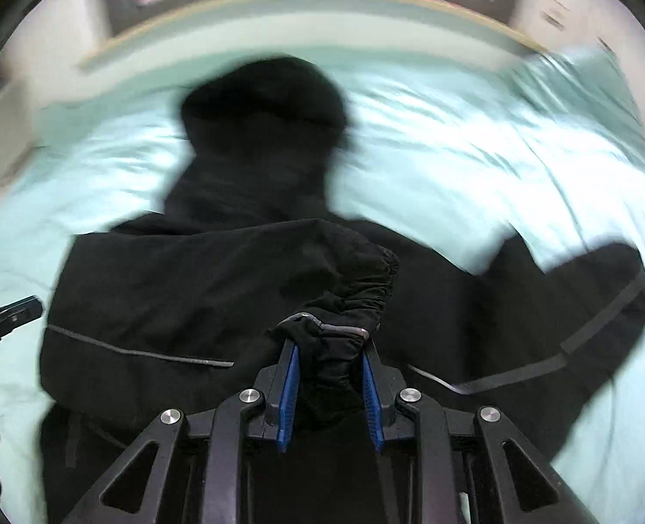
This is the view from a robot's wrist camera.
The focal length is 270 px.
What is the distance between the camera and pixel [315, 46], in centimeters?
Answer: About 47.6 centimeters.
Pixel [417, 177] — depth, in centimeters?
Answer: About 34.6 centimeters.
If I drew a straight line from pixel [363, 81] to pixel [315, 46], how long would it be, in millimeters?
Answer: About 177 millimeters.
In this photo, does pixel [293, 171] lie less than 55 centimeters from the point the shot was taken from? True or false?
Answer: True.
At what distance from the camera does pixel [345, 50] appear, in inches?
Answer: About 18.4 inches.
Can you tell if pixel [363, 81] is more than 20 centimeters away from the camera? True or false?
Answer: True.
